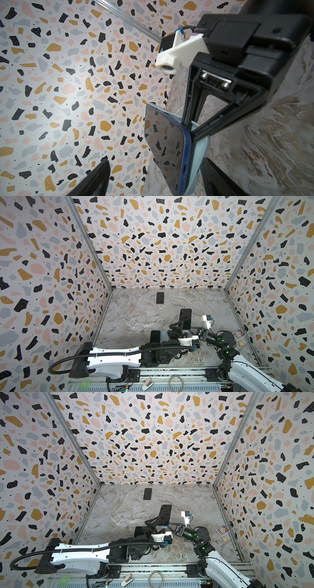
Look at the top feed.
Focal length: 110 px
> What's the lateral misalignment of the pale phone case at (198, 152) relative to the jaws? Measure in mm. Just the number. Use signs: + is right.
45
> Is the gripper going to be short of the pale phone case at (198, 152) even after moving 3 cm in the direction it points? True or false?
False
